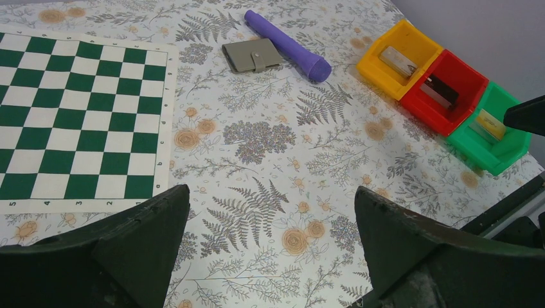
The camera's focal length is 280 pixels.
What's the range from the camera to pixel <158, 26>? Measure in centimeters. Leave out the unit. 55.6
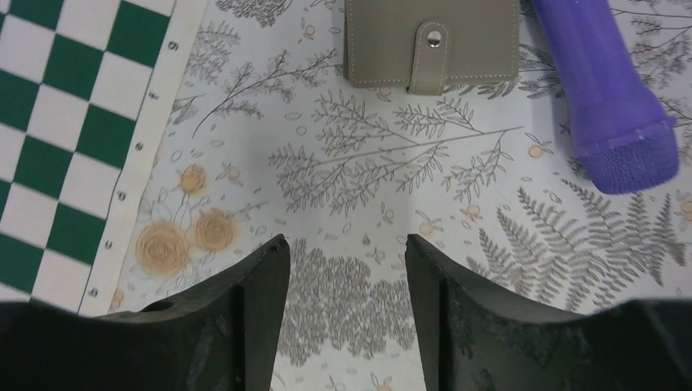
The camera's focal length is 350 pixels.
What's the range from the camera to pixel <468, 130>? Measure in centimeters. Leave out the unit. 23.3
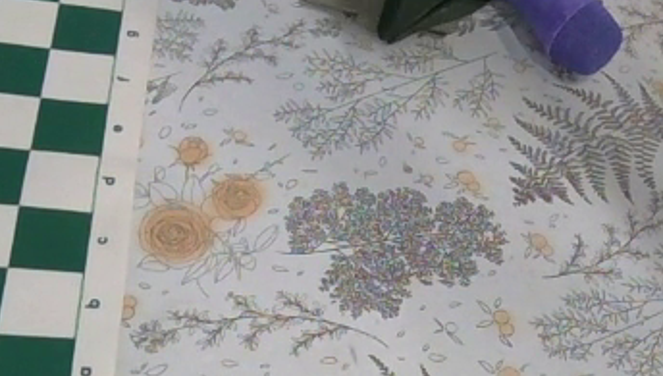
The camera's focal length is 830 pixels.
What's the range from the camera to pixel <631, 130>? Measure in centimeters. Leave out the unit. 56.1
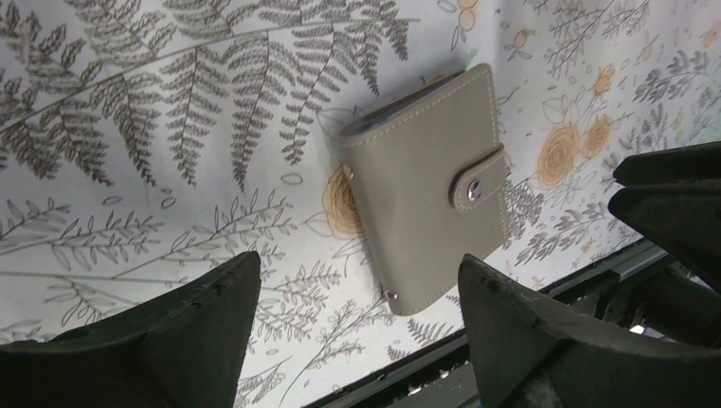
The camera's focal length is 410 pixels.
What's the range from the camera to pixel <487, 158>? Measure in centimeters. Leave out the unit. 19.2
